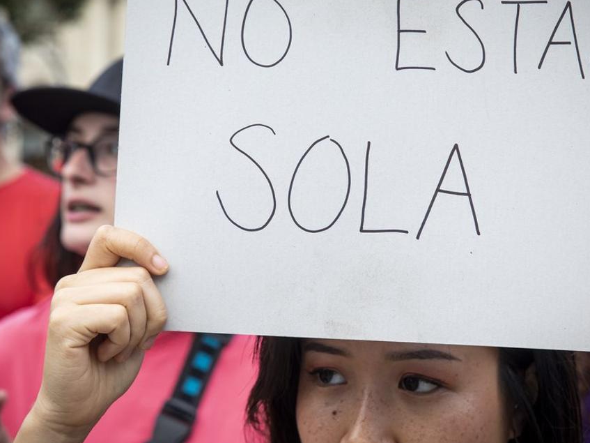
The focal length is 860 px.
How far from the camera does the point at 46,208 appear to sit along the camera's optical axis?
12.4 feet

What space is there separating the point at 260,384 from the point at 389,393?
15.5 inches

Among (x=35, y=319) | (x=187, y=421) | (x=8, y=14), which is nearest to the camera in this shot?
(x=187, y=421)

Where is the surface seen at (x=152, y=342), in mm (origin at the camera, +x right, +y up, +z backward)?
(-252, -215, -1528)

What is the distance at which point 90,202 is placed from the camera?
2580 mm

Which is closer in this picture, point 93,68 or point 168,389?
point 168,389

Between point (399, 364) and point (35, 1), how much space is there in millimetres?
11238

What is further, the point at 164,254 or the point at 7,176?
the point at 7,176

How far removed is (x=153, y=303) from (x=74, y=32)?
2321 cm

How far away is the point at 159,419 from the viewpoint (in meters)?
2.07

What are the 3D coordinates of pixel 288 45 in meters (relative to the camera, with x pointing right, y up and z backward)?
(-0.01, 0.30, -1.47)

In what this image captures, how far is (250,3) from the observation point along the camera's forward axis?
1478 mm

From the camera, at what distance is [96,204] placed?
258 cm

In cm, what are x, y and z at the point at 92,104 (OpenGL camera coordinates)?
(-62, 36, -264)

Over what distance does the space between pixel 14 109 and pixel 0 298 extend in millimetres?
780

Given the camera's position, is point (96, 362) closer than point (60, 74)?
Yes

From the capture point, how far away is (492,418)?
5.23ft

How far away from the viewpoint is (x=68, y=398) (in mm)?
1477

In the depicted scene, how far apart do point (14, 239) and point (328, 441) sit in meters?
2.44

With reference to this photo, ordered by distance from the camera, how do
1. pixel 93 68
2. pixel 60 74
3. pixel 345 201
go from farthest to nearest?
pixel 93 68
pixel 60 74
pixel 345 201

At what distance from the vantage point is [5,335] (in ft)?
8.27

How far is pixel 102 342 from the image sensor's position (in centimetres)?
149

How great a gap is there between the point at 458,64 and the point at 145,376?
1.24m
